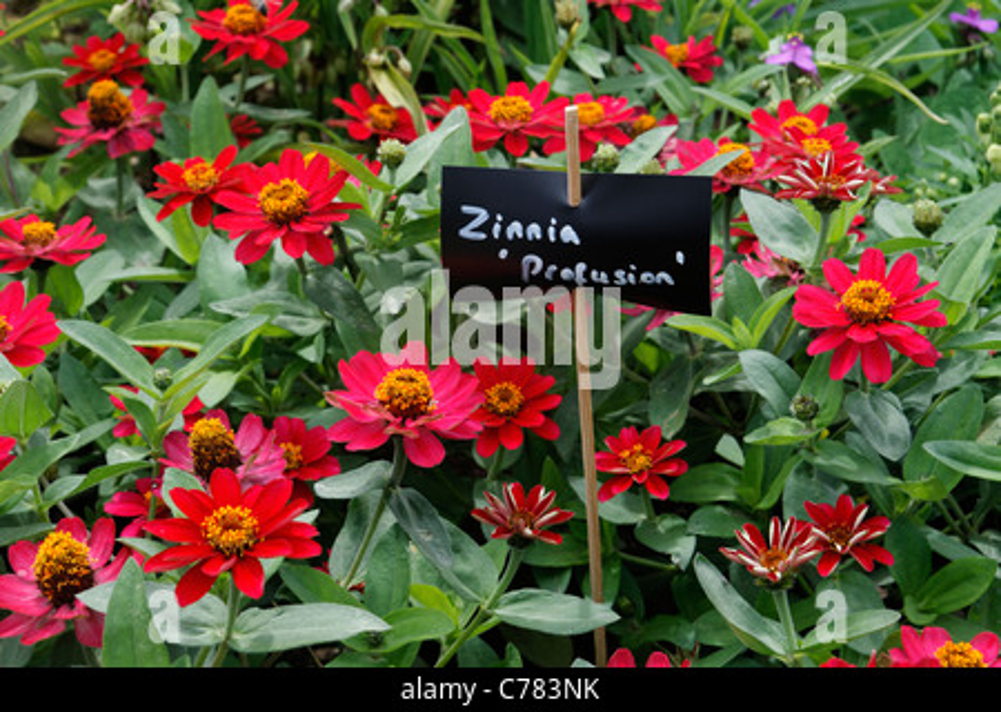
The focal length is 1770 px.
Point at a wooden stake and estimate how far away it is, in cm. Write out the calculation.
Pixel: (583, 392)
Edges: (570, 107), (601, 664)
Span in pixels = sqrt((601 - 570)^2 + (664 - 107)^2) = 558 px
Real span ≈ 22.1 cm
Depth = focal length * real span / span in pixels = 1770 * 22.1 / 558 = 70.1 cm
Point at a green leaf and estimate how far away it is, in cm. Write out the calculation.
Pixel: (301, 626)
Edges: (234, 633), (385, 621)
Span in pixels = sqrt((385 - 234)^2 + (633 - 621)^2) = 151 px
Real span ≈ 5.4 cm
Depth = focal length * real span / span in pixels = 1770 * 5.4 / 151 = 63.3 cm
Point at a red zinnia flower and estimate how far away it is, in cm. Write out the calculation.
Pixel: (230, 535)
Edges: (147, 561), (308, 506)
Span in pixels = sqrt((308 - 147)^2 + (561 - 506)^2) = 170 px
Real span ≈ 5.9 cm
Depth = focal length * real span / span in pixels = 1770 * 5.9 / 170 = 61.4 cm
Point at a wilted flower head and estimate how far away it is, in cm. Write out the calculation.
Pixel: (775, 550)
Edges: (724, 555), (815, 539)
Span in pixels = sqrt((815 - 724)^2 + (555 - 539)^2) = 92 px
Real span ≈ 3.5 cm
Depth = focal length * real span / span in pixels = 1770 * 3.5 / 92 = 67.3 cm
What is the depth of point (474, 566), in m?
0.701
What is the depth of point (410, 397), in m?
0.658
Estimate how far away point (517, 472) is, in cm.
80.7
